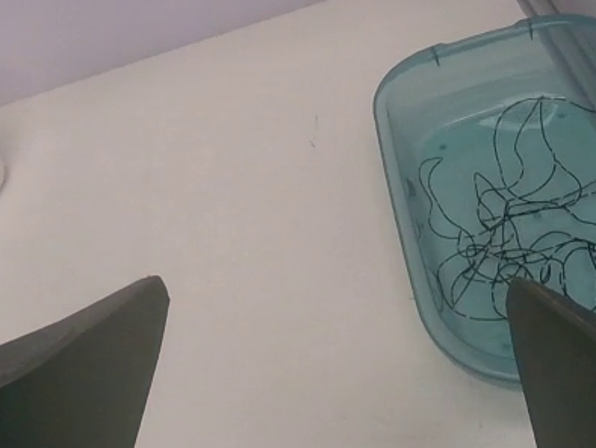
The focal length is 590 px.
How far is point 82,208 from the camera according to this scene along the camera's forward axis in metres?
0.768

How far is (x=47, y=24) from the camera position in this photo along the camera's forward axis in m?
0.875

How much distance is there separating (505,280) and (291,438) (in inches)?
9.13

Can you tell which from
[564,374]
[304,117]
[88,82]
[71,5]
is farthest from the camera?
[88,82]

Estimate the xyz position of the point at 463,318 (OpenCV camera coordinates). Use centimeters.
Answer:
(14.4, 8.1, 50.1)

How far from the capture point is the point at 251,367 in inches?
22.05

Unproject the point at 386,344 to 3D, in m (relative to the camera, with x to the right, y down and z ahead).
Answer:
(0.081, 0.108, 0.528)

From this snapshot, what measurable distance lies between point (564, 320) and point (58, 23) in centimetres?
91.9

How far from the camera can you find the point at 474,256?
1.744 feet

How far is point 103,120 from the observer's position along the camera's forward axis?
0.867 metres

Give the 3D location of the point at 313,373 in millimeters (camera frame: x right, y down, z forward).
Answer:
(15, 135, 536)

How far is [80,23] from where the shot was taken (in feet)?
2.880

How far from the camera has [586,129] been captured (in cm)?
58.2

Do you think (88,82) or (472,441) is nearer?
(472,441)

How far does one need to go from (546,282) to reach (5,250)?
0.644 metres

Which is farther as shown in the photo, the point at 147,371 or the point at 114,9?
the point at 114,9

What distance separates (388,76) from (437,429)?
0.342m

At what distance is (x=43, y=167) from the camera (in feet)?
2.778

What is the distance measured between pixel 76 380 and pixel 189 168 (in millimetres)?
660

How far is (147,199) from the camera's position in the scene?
73.9cm

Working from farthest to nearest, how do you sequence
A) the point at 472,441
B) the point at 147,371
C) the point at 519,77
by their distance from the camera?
the point at 519,77
the point at 472,441
the point at 147,371

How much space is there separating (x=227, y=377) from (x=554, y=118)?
42.5 cm

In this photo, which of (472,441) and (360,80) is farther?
(360,80)
